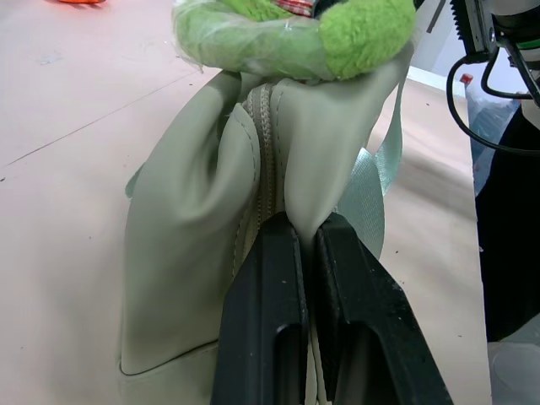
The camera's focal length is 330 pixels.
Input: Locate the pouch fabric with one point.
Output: (194,219)
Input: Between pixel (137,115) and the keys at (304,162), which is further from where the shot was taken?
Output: Not visible
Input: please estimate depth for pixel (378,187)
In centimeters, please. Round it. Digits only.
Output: 13
